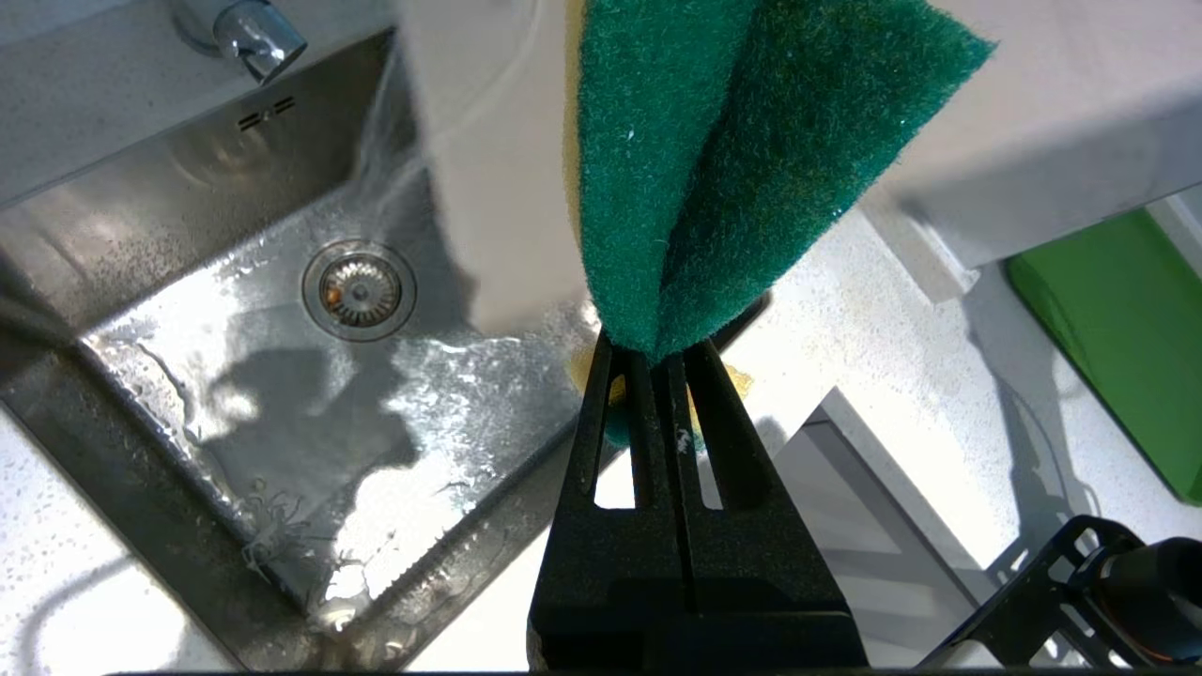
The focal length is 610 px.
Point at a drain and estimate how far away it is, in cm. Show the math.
Position in the image: (361, 284)
Edge pixels: (303, 290), (415, 290)
Size in the image = 415 - 303 = 112 px
Physical size ≈ 11.2 cm
Distance from the camera = focal length · physical size / size in the image = 610 · 11.2 / 112 = 61.0 cm
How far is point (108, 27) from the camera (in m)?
0.42
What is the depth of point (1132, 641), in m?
0.52
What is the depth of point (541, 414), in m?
0.68
